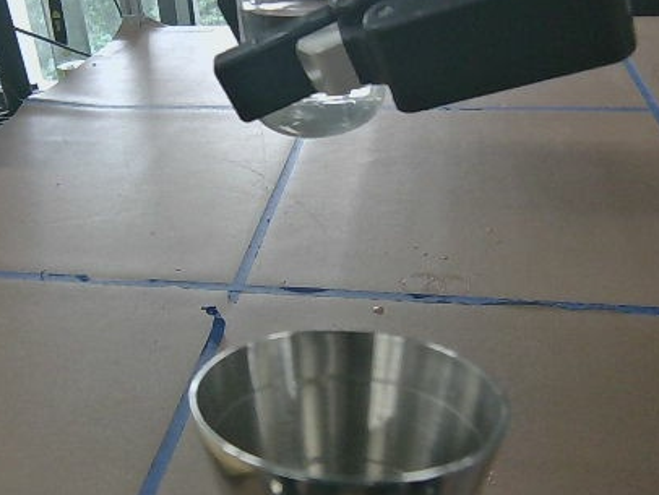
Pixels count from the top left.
[request] Which of these two is further from the camera: the surface at <4, 484>, the surface at <70, 25>?
[reply] the surface at <70, 25>
[request] Find out if the surface at <651, 344> is farther than 10 inches from the camera
Answer yes or no.
[reply] yes
[request] Based on this photo, what's the distance between the surface at <479, 46> and the surface at <611, 211>? Roughly is fine.
[reply] about 21 inches
[request] Distance of the surface at <611, 211> from the lens? Roughly is fine.
[reply] about 27 inches
[request] Is the surface at <479, 46> nearer than 3.1 inches to the camera or not? Answer yes or no.
[reply] no
[request] Identify the one closer to the camera: the surface at <325, 62> or the surface at <163, 469>.
[reply] the surface at <325, 62>
[request] what's the real distance the surface at <4, 484> to the surface at <325, 62>
Roughly is fine.
[reply] about 14 inches
